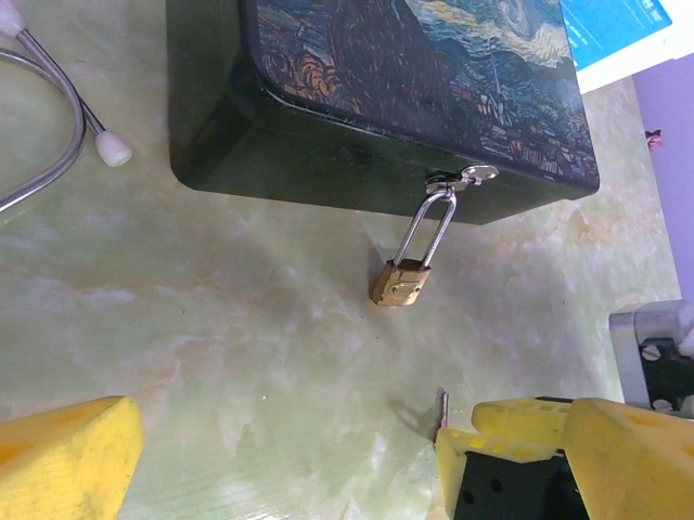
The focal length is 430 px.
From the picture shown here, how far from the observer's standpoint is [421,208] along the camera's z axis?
217 millimetres

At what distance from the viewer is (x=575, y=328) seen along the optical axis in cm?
38.8

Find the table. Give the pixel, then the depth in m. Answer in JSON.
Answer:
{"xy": [217, 325], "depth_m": 0.190}

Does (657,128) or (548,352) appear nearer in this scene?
(548,352)

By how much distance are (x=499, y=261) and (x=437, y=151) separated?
0.609 feet

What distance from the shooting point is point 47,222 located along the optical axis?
0.519ft

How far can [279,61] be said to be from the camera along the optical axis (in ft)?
0.43

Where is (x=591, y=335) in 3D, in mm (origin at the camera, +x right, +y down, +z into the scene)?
(235, 73, 406)

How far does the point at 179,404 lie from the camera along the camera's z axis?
17.4cm

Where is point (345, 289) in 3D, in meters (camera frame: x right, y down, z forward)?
(-0.001, 0.017, 0.237)

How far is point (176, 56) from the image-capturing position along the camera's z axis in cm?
19.1

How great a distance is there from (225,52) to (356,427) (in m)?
0.18

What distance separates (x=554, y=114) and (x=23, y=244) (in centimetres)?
27.0

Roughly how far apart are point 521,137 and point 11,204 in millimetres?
225

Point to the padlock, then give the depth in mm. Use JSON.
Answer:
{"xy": [401, 284], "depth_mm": 237}

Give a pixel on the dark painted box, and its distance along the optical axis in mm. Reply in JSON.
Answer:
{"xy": [412, 65], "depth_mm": 174}

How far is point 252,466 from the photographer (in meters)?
0.19

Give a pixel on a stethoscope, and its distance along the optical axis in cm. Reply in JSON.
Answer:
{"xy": [78, 121], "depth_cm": 16.6}

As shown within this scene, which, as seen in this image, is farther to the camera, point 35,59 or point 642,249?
point 642,249

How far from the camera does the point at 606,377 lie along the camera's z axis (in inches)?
15.99

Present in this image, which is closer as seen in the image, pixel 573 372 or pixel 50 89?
pixel 50 89
